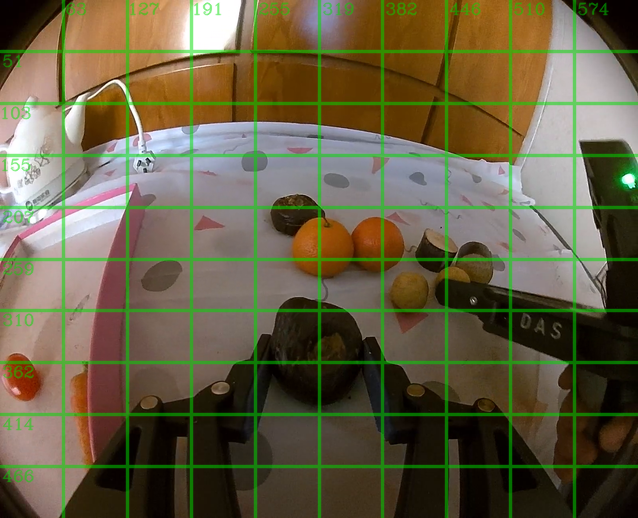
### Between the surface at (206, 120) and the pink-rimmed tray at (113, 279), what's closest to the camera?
The pink-rimmed tray at (113, 279) sits closer.

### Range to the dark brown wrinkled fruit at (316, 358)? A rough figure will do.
97 millimeters.

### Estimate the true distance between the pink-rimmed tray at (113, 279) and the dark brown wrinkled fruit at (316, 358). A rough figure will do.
That's roughly 123 millimeters.

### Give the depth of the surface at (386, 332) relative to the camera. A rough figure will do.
About 141 millimeters from the camera.

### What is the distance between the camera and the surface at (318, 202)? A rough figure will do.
235 millimeters, roughly.

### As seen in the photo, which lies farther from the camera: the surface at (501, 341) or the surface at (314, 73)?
It's the surface at (314, 73).

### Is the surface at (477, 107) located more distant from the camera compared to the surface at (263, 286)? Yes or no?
yes

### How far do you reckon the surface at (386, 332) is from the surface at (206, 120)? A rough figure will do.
They're about 431 millimeters apart.

